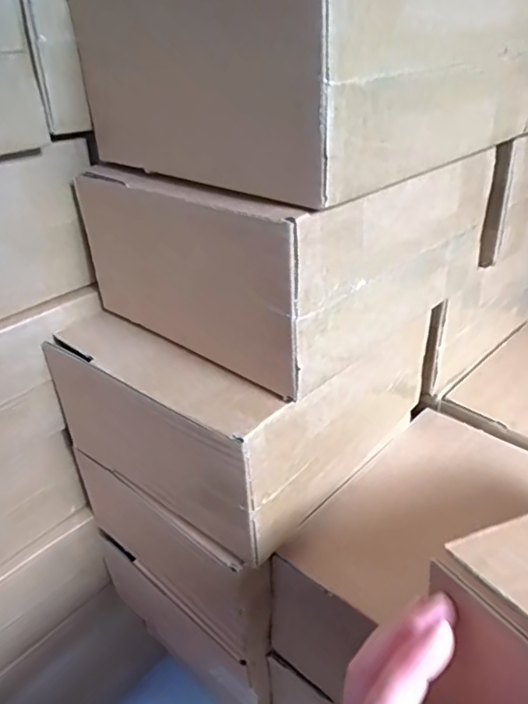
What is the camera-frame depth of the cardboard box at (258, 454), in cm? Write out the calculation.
Edges: (46, 362), (422, 364)
True span across the line of sight ~ 35.5 cm
Span in pixels = sqrt((422 - 46)**2 + (364 - 362)**2) = 376 px
Focal length ~ 540 px
Depth = focal length * true span / span in pixels = 540 * 35.5 / 376 = 51.0 cm
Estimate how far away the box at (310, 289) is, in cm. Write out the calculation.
Edges: (78, 207), (489, 191)
True span across the line of sight ~ 35.2 cm
Span in pixels = sqrt((489 - 78)**2 + (207 - 191)**2) = 411 px
Depth = focal length * true span / span in pixels = 540 * 35.2 / 411 = 46.2 cm
